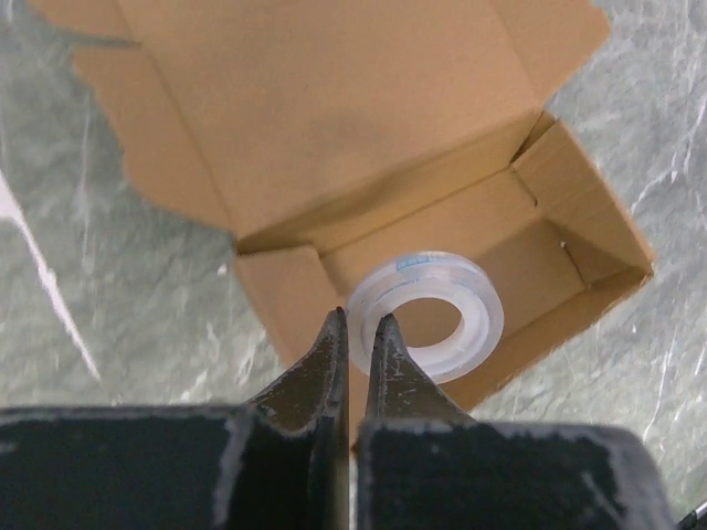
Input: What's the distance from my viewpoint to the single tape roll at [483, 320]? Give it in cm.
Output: 16.1cm
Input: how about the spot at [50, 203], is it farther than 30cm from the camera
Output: No
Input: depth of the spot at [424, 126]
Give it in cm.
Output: 22.9cm
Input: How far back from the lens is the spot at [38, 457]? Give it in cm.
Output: 3.4cm
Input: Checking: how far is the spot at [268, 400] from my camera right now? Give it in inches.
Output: 3.2in
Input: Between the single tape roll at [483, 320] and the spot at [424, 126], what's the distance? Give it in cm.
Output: 11.0cm
